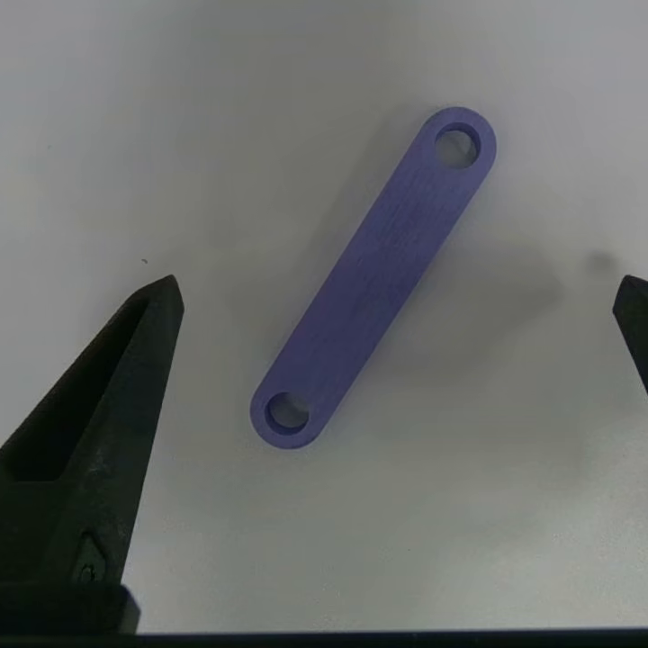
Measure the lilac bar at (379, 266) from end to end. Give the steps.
Actual size ≈ 8.8 cm
Opposite edges: (268, 441), (477, 113)
Apparent size = √((477 - 268)² + (441 - 113)²) = 389 px
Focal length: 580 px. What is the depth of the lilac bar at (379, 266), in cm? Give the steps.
Depth = focal length · actual size / apparent size = 580 · 8.8 / 389 = 13.1 cm
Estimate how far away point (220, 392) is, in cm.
14.4
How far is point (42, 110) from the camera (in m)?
0.142
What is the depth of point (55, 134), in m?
0.142
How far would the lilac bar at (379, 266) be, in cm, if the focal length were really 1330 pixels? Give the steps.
Depth = focal length · actual size / apparent size = 1330 · 8.8 / 389 = 30.1 cm
